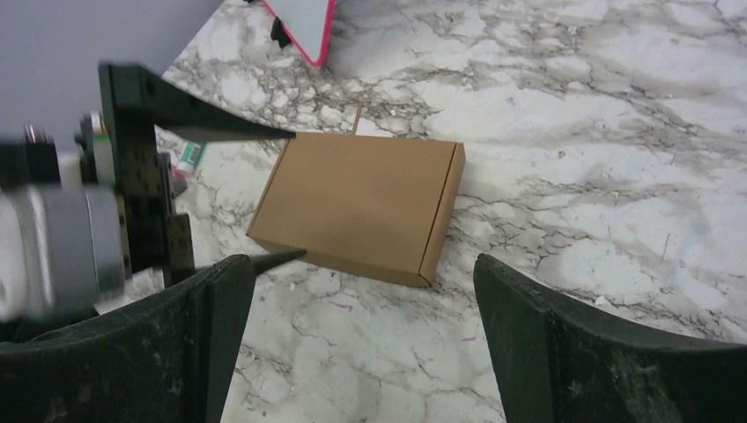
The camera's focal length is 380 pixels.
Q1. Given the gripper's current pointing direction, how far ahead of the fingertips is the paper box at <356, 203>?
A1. 16.0 cm

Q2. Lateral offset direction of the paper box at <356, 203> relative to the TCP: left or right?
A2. Left

